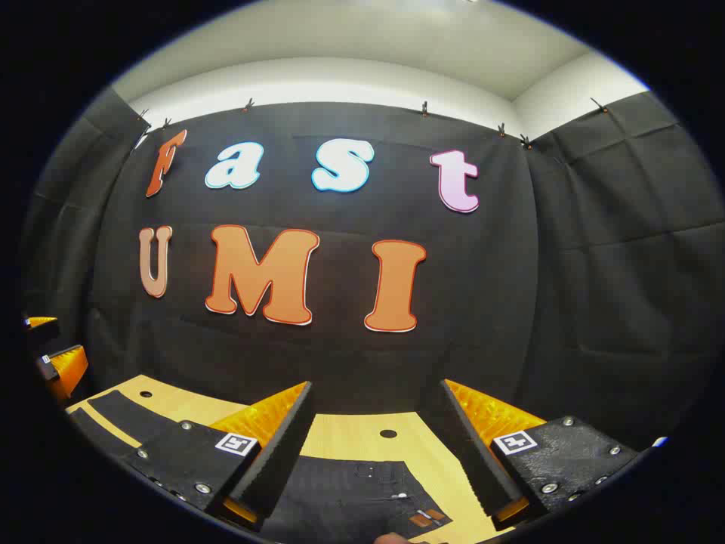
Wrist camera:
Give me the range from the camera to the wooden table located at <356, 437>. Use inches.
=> roughly 21.4 inches
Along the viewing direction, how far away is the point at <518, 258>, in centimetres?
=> roughly 76.3 centimetres
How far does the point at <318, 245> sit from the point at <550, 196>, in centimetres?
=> roughly 94.6 centimetres
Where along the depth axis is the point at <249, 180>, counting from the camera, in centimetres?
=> roughly 70.3 centimetres
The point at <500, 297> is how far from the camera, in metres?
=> roughly 0.746 metres
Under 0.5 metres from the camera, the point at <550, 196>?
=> no
